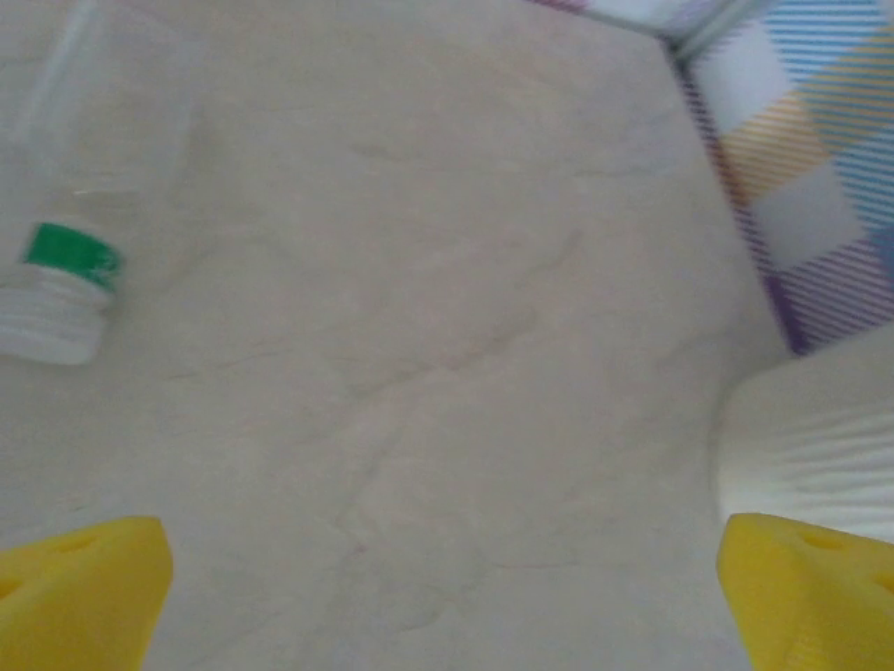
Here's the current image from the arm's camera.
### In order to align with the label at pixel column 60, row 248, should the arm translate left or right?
Left

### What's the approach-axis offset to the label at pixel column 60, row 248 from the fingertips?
Approx. 0.139 m

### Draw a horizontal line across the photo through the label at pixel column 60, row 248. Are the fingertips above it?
No

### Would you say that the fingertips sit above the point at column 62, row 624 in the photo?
Yes

